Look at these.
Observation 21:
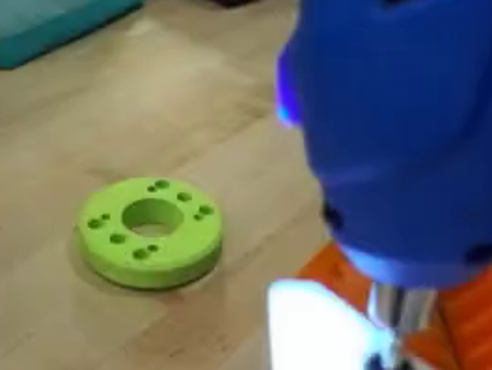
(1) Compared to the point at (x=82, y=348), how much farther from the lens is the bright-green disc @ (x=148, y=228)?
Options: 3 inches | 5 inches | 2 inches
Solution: 3 inches
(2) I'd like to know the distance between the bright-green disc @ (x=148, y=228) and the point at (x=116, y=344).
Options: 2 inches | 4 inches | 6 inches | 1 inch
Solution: 4 inches
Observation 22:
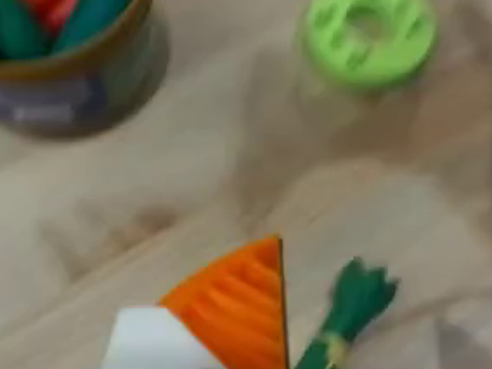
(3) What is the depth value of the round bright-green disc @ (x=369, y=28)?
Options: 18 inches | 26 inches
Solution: 18 inches
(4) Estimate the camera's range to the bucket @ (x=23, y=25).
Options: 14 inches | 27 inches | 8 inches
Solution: 14 inches
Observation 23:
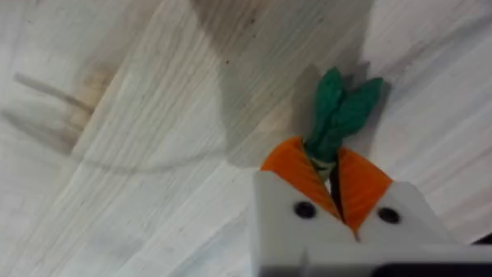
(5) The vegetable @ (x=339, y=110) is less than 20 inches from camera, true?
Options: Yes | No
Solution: Yes
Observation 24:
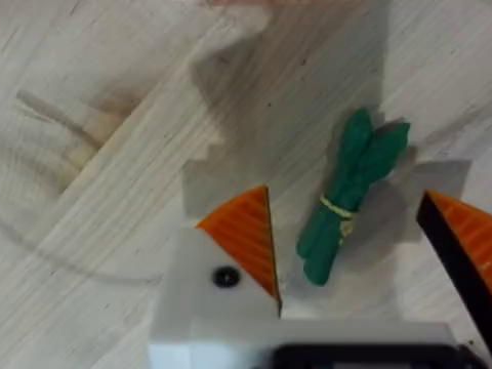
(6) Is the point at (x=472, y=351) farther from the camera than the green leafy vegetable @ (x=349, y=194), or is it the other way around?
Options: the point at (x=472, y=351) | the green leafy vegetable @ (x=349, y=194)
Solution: the point at (x=472, y=351)
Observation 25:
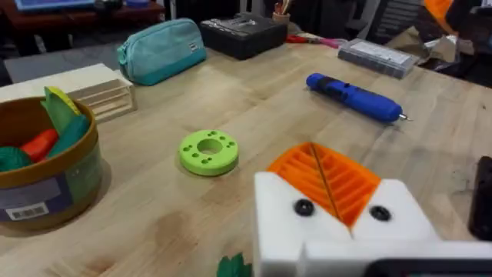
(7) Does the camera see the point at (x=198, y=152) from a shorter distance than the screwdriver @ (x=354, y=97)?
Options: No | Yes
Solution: Yes
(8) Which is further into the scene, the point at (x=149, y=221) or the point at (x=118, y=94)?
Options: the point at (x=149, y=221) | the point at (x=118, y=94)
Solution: the point at (x=118, y=94)
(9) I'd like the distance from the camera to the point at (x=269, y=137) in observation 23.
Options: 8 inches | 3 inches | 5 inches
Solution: 8 inches
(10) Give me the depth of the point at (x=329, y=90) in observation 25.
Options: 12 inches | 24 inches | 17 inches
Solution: 24 inches
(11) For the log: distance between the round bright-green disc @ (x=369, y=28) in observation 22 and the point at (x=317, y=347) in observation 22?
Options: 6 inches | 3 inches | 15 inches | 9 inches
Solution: 9 inches
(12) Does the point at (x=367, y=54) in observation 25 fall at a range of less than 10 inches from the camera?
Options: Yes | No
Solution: No
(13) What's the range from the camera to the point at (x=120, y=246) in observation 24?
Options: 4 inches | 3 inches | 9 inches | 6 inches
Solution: 9 inches
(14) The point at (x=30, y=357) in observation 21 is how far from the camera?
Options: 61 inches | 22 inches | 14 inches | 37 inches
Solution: 14 inches
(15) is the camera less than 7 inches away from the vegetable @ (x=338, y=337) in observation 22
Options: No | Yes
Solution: No
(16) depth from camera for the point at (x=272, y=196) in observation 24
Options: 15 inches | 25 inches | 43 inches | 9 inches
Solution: 9 inches
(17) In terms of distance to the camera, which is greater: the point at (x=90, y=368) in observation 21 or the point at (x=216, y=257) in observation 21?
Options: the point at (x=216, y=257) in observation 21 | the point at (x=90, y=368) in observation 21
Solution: the point at (x=216, y=257) in observation 21
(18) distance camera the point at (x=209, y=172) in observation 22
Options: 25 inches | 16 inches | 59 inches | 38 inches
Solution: 16 inches
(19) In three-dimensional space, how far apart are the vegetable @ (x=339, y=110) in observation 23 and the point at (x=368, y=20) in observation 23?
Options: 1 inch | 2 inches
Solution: 2 inches
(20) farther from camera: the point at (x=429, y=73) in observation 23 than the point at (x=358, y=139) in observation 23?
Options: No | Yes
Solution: No
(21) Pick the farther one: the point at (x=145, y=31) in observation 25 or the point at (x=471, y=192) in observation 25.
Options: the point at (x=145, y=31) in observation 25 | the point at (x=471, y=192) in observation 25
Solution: the point at (x=145, y=31) in observation 25
